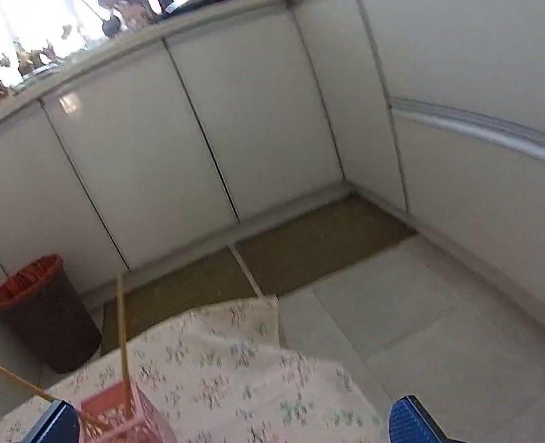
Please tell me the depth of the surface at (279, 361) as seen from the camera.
Approximately 46.8 cm.
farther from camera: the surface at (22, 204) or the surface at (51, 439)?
The surface at (22, 204).
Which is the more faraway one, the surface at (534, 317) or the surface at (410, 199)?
The surface at (410, 199).
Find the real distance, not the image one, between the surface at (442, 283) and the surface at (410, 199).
Approximately 23.6 cm.
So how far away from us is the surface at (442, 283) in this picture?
Approximately 88.3 cm.
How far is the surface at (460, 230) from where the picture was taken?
Approximately 81.6 cm.
